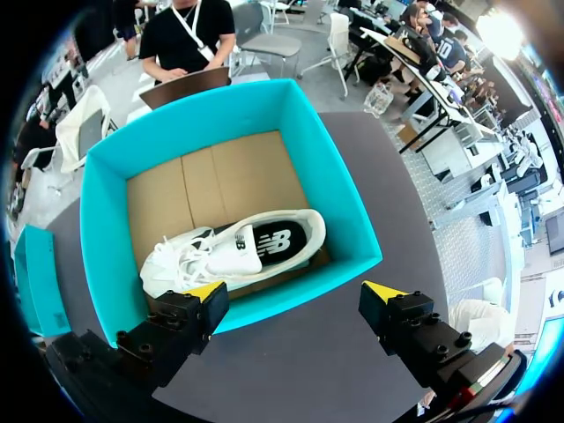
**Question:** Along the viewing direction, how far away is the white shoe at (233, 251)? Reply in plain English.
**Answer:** Close to 0.198 meters.

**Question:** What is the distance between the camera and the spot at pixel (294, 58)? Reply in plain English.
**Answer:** Depth: 1.596 meters.

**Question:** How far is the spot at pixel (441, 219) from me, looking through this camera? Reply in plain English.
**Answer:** Roughly 1.232 meters from the viewpoint.

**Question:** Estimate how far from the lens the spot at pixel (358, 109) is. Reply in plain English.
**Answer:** It's roughly 1.563 meters from the lens.

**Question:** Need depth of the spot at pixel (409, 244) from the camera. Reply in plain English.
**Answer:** 0.377 meters, roughly.

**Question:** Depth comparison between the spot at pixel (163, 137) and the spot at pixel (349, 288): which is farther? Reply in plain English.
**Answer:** The farther one is the spot at pixel (349, 288).

